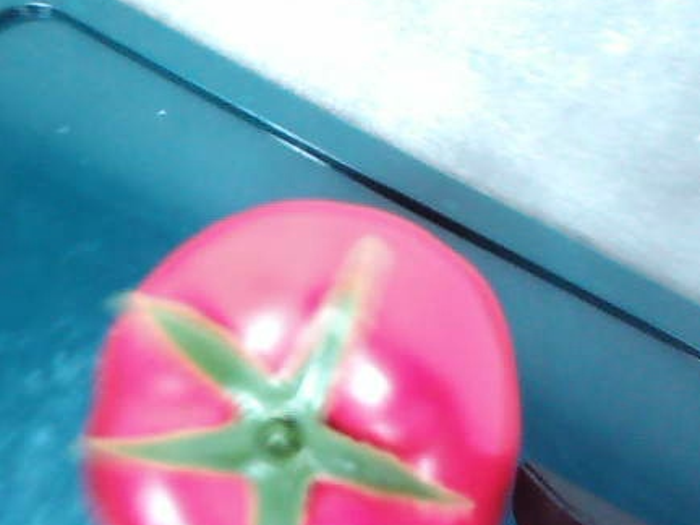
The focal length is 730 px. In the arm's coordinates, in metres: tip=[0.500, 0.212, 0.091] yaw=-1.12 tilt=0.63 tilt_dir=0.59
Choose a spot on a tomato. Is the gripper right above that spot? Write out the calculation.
Tomato: pixel (305, 431)
Spot straight below the gripper: (250, 489)
Gap right in the picture ≈ 0.010 m
Gap up in the picture ≈ 0.007 m
Picture right, in the arm's axes = (cos(yaw), sin(yaw)) = (cos(-1.12), sin(-1.12)) = (0.436, -0.900)
Picture up, in the arm's axes = (-sin(yaw), cos(yaw)) = (0.900, 0.436)
Move = gap right × picture right + gap up × picture up = 0.010 × (0.436, -0.900) + 0.007 × (0.900, 0.436) = (0.011, -0.006) m
Goal = tip + move = (0.500, 0.212) + (0.011, -0.006) = (0.511, 0.206) m
Distance to move = √(0.011² + (-0.006)²) = 0.013 m
Lined up (within 0.02 m)? 0.013 < 0.02, so yes
